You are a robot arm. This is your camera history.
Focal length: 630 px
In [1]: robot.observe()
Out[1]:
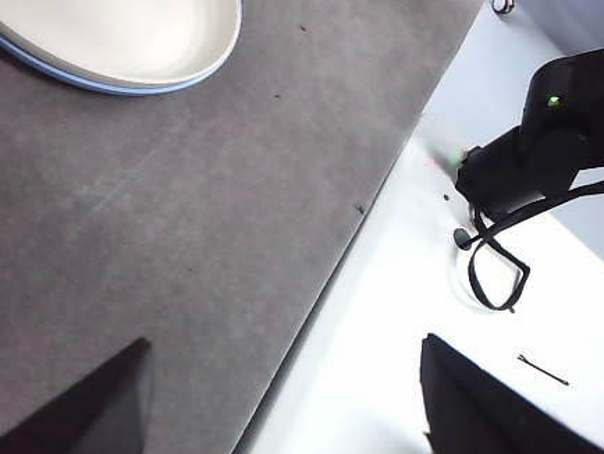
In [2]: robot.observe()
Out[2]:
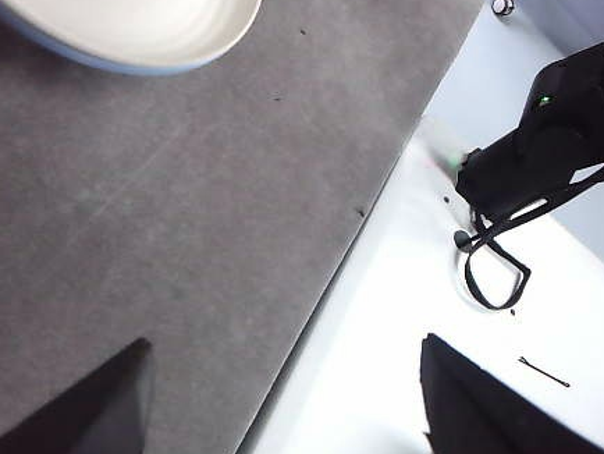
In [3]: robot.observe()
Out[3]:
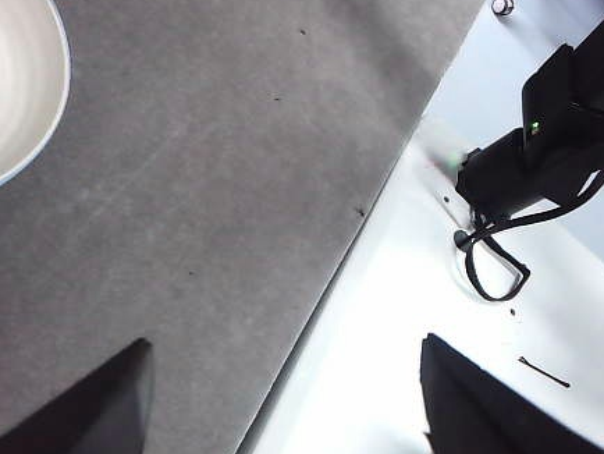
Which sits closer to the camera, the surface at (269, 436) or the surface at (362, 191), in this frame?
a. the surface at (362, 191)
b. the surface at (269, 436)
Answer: b. the surface at (269, 436)
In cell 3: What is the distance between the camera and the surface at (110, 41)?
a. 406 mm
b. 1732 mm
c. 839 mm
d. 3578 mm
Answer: a. 406 mm
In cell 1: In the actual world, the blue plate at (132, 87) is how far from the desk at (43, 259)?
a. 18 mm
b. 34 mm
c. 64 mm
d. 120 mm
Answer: d. 120 mm
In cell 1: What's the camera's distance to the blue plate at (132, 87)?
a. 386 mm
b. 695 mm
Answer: a. 386 mm
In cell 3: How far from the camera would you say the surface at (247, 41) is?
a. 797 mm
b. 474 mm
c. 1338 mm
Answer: b. 474 mm
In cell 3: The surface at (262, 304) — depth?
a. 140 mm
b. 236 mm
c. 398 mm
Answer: c. 398 mm
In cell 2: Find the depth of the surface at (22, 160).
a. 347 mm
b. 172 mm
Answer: a. 347 mm
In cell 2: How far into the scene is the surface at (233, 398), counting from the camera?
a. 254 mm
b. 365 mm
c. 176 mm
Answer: b. 365 mm
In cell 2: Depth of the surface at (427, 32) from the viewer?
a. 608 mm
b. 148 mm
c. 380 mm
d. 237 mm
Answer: a. 608 mm
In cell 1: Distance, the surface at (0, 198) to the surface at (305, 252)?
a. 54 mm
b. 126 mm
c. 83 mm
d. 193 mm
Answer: d. 193 mm
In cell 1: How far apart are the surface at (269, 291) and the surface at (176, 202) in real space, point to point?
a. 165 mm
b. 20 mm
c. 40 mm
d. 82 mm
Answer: d. 82 mm
